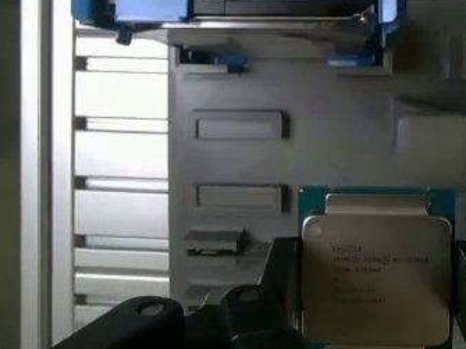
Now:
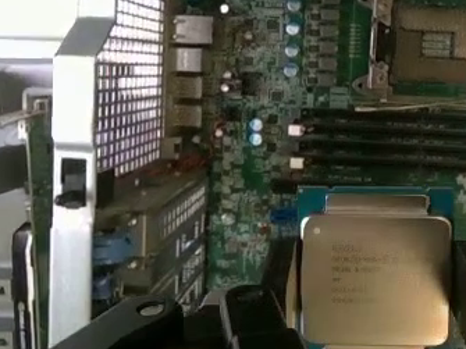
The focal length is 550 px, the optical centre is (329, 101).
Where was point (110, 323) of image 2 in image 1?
on the gripper
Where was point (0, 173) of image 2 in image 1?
hidden
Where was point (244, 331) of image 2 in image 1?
on the gripper
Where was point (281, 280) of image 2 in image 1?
on the gripper
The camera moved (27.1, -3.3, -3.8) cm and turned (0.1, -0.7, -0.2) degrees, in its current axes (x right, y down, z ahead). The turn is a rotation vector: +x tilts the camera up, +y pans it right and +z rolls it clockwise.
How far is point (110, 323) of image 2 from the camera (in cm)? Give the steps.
Same point in image 1: it moves with the camera, so can't triangulate
Depth: about 9.5 cm
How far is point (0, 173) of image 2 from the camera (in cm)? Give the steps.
Same point in image 1: hidden, so can't triangulate
Depth: about 36.1 cm
